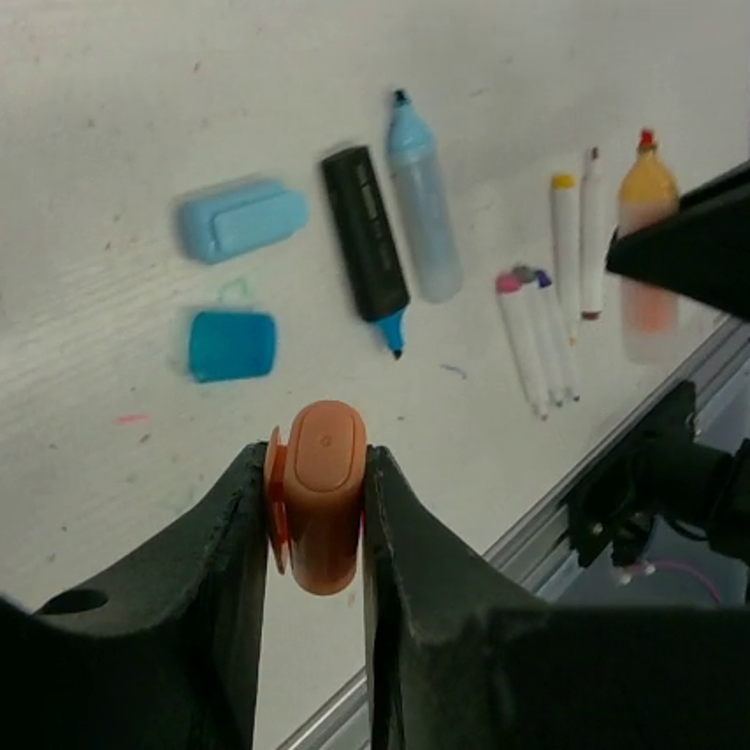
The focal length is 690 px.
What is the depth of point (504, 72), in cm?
35.8
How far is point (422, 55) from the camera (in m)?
0.314
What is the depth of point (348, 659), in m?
0.359
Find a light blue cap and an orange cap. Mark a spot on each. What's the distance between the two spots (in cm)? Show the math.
Light blue cap: at (232, 343), depth ≈ 25.9 cm
Orange cap: at (313, 471), depth ≈ 11.9 cm
Difference in the image plane ≈ 4.6 cm
Depth difference = 25.9 − 11.9 = 14.0 cm
Straight-line distance = √(difference in the image plane² + depth difference²) = √(4.6² + 14.0²) = 14.7 cm
